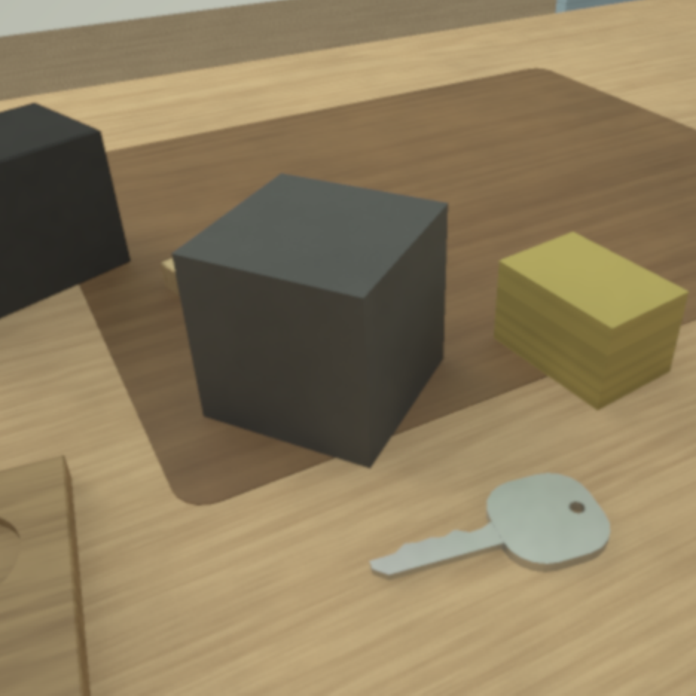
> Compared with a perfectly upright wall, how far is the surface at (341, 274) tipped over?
90 deg
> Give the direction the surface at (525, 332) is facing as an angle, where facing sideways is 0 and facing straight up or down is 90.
0 deg
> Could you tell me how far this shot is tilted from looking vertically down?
54 deg
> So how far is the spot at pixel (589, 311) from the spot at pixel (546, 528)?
2.5 inches
